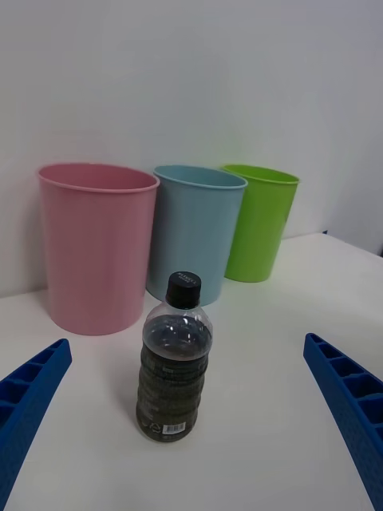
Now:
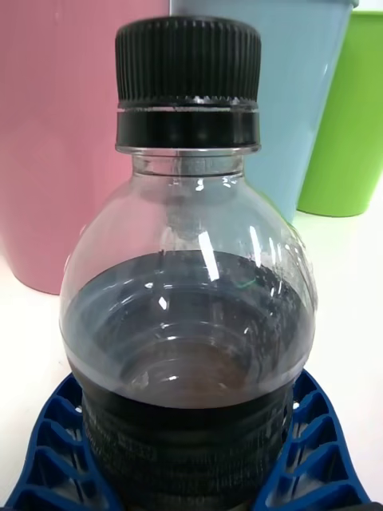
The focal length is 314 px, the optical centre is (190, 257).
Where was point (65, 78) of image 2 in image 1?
[111, 232]
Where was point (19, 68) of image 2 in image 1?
[92, 229]
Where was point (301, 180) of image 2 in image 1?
[225, 264]
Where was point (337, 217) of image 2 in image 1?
[252, 282]
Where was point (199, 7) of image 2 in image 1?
[170, 185]
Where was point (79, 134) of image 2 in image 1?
[113, 254]
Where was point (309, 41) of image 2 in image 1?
[224, 203]
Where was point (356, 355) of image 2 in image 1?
[249, 362]
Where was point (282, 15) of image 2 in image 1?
[210, 194]
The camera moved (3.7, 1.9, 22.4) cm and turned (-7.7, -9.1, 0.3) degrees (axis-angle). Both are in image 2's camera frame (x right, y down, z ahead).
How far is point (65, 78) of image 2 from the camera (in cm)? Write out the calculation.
Match in image 1: (111, 232)
Lens distortion: small
With the camera's turn undone = (111, 232) rotated by (7.7, 9.1, -0.3) degrees = (161, 190)
Shift in y = 190 - 78 = 112 px
Pixels from centre = 190 - 257 = -67 px
Depth = (focal length * move down - pixels from centre * move ahead) / shift = (314 * 1.9 - (-67) * 22.4) / 112 = (596.6 - (-1500.8)) / 112 = 2097.4 / 112 = 18.7 cm
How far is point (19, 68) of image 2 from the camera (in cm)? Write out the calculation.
Match in image 1: (92, 229)
Lens distortion: small
With the camera's turn undone = (92, 229) rotated by (7.7, 9.1, -0.3) degrees = (143, 188)
Shift in x = 143 - 19 = 124 px
Pixels from centre = 143 - 190 = -47 px
Depth = (focal length * move right - pixels from centre * move ahead) / shift = (314 * 3.7 - (-47) * 22.4) / 124 = (1161.8 - (-1052.8)) / 124 = 2214.6 / 124 = 17.9 cm
